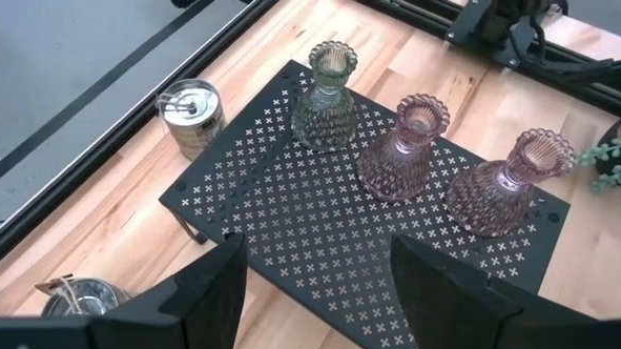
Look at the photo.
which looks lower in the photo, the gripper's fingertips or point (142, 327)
In the photo, point (142, 327) appears lower than the gripper's fingertips.
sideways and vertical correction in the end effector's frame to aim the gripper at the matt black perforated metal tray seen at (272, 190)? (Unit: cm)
It's 3 centimetres to the left and 5 centimetres down.
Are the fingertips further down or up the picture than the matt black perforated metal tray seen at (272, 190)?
The fingertips are further down in the picture.
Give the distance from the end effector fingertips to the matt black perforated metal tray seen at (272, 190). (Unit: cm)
I'd put it at 21 centimetres.
